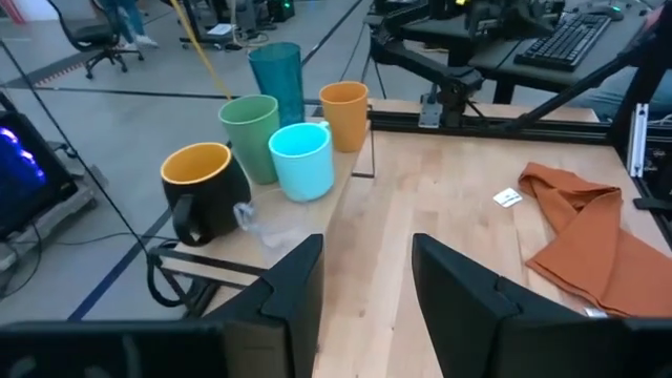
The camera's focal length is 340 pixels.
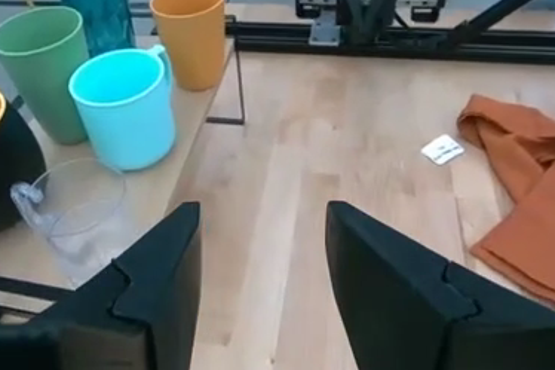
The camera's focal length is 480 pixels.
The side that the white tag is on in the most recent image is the right.
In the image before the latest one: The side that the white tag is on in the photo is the right.
